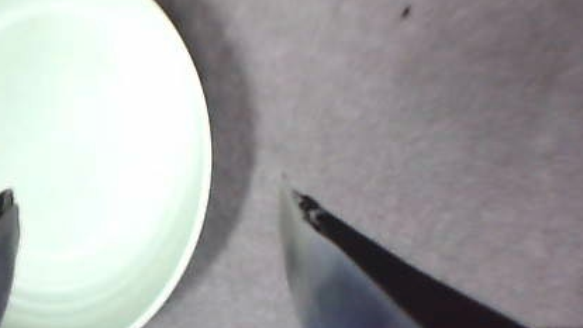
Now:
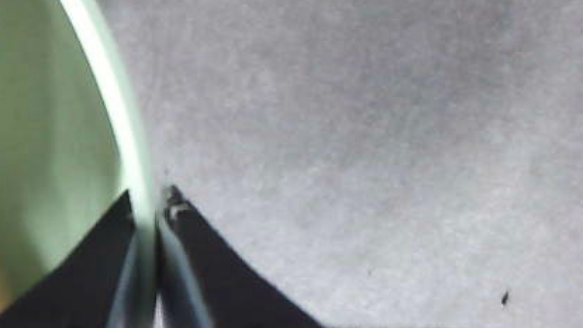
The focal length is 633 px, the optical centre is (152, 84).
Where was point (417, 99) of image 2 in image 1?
[445, 204]
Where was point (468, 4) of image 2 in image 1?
[496, 101]
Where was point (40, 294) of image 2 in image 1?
on the gripper
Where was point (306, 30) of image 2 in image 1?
[318, 126]
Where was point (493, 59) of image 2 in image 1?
[528, 162]
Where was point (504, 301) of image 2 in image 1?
out of view
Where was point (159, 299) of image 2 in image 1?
on the gripper
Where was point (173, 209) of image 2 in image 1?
on the gripper
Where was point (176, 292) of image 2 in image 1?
on the gripper
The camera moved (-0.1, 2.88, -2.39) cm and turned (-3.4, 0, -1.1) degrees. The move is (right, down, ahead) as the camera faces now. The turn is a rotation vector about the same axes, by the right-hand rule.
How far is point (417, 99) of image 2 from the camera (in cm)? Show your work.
In image 1: (445, 204)
Lens distortion: small
Without the rotation = (445, 204) rotated by (3.4, 0, 1.1) degrees = (440, 171)
Shift in y = 171 − 99 = 72 px
Pixels from centre = 171 − 84 = 87 px
Depth = (focal length × move down − pixels from centre × move ahead) ÷ shift = (633 × 2.88 − 87 × (-2.39)) ÷ 72 = (1823.04 − (-207.93)) ÷ 72 = 2030.97 ÷ 72 = 28.2 cm
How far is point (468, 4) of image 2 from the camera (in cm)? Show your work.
In image 1: (496, 101)
Lens distortion: small
Without the rotation = (496, 101) rotated by (3.4, 0, 1.1) degrees = (496, 70)
Shift in y = 70 − 4 = 66 px
Pixels from centre = 70 − 84 = -14 px
Depth = (focal length × move down − pixels from centre × move ahead) ÷ shift = (633 × 2.88 − (-14) × (-2.39)) ÷ 66 = (1823.04 − 33.46) ÷ 66 = 1789.58 ÷ 66 = 27.1 cm
